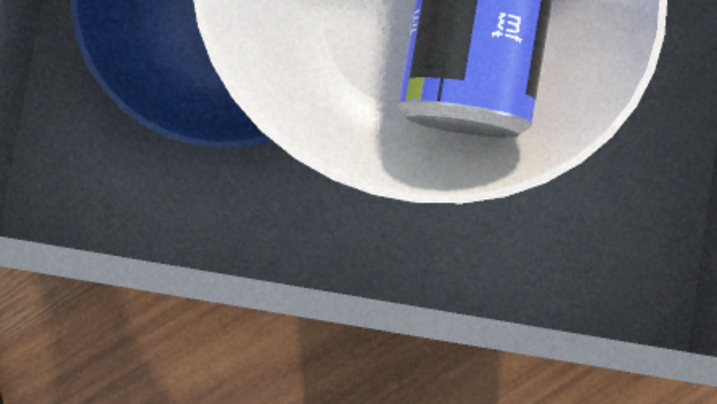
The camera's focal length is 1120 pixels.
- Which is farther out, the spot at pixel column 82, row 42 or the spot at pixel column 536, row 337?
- the spot at pixel column 82, row 42
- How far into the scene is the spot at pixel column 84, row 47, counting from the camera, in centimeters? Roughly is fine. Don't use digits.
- fifty-two centimetres
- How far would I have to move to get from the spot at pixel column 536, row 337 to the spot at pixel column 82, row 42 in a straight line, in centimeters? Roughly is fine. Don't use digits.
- twenty-five centimetres
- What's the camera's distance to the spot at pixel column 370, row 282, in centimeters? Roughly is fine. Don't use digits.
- fifty-eight centimetres
